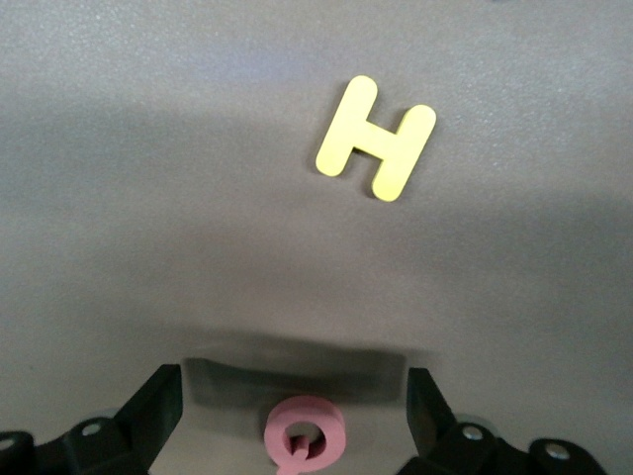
**Question:** ok so the pink round letter @ (307, 435) and the spot at pixel (284, 31), which one is further away from the camera in this shot
**Answer:** the pink round letter @ (307, 435)

**Question:** Depth reading at the spot at pixel (397, 77)?
**Answer:** ~4.8 inches

**Question:** Judge whether the spot at pixel (535, 117) lies more than 3.3 inches away from the camera. True or false?
**Answer:** true

**Question:** How far is the spot at pixel (456, 246) from where the picture was taken?
**Answer:** ~5.4 inches

**Question:** Can you measure the spot at pixel (374, 310) to the pink round letter @ (307, 435)?
**Answer:** ~2.5 inches

**Question:** Kindly provide the distance between the spot at pixel (231, 456) and the spot at pixel (535, 117).
**Answer:** ~6.9 inches

**Question:** What depth does the camera see the spot at pixel (542, 411) at?
**Answer:** ~6.1 inches

**Question:** How far does the spot at pixel (374, 310) lie from the point of view of this shot?
**Answer:** ~5.7 inches

